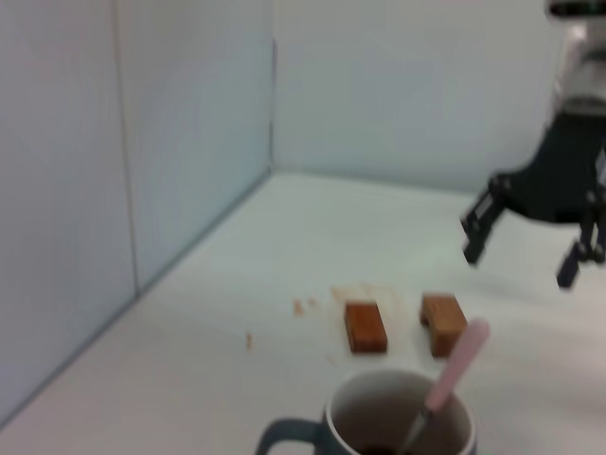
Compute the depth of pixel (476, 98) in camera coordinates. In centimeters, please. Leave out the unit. 83
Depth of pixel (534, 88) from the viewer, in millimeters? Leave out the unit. 811
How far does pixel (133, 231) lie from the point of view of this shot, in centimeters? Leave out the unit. 55
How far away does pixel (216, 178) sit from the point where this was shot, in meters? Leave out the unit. 0.72
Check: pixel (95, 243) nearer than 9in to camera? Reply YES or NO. NO
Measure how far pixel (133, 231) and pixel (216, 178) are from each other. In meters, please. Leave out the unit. 0.19
